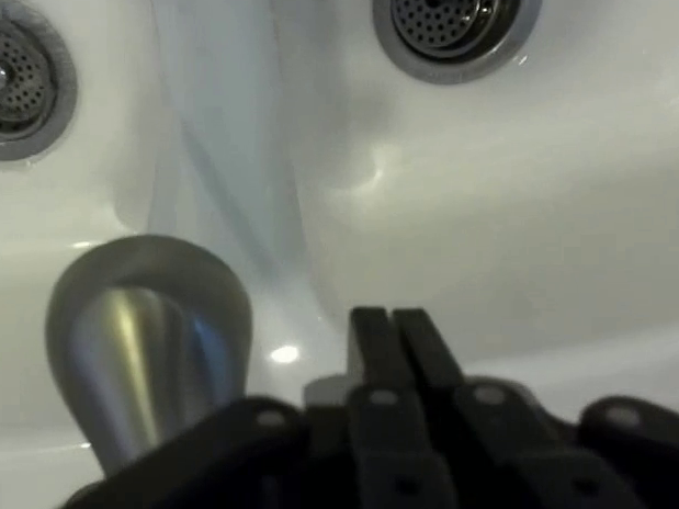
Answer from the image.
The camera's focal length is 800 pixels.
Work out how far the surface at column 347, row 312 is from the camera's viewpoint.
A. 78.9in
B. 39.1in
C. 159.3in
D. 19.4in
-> D
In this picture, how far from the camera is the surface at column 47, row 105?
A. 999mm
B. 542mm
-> B
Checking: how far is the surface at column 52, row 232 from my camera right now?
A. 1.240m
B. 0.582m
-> B
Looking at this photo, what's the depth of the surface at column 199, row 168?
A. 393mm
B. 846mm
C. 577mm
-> A
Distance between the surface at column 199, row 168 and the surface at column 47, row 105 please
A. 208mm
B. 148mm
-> A
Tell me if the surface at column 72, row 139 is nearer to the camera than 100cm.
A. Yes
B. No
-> A
